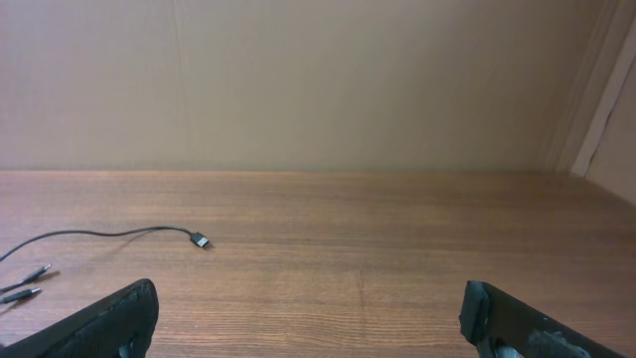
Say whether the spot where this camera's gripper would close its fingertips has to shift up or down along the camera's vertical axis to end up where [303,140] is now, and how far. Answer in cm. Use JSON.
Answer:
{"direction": "up", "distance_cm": 10.7}

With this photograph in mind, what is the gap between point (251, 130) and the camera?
61.5cm

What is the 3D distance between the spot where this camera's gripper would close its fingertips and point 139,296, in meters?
0.048

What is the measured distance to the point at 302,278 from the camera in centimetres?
36.4

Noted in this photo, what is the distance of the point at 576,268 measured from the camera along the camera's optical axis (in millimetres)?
385

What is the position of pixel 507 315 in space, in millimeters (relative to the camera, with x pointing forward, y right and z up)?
(77, 47, -33)

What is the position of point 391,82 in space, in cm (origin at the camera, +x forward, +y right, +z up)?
(58.2, 13.8, 17.3)

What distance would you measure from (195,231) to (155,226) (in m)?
0.062

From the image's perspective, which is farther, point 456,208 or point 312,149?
point 312,149

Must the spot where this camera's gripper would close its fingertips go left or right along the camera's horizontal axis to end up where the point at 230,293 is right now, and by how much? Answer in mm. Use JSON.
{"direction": "left", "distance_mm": 90}

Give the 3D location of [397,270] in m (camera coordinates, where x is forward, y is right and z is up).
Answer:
(0.378, 0.096, -0.109)

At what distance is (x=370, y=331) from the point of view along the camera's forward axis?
0.302 metres

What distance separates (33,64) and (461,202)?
0.768 metres

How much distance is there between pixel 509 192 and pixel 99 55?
0.750 meters

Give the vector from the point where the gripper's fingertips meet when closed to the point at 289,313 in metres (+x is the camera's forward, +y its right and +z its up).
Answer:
(0.226, -0.025, -0.100)

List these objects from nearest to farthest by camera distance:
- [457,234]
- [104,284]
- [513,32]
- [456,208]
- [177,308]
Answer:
[177,308] → [104,284] → [457,234] → [456,208] → [513,32]

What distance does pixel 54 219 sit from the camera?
1.537ft

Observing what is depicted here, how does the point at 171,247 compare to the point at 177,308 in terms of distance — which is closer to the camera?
the point at 177,308

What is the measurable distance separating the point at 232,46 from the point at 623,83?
0.680 m

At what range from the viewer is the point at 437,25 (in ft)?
1.782

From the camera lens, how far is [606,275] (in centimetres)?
37.3

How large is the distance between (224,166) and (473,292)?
59.8 centimetres

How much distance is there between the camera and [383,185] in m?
0.579

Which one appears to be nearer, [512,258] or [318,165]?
[512,258]

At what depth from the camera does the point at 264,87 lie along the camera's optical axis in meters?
0.581

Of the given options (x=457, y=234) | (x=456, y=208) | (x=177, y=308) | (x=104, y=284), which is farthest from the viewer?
(x=456, y=208)

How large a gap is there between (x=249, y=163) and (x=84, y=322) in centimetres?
58.4
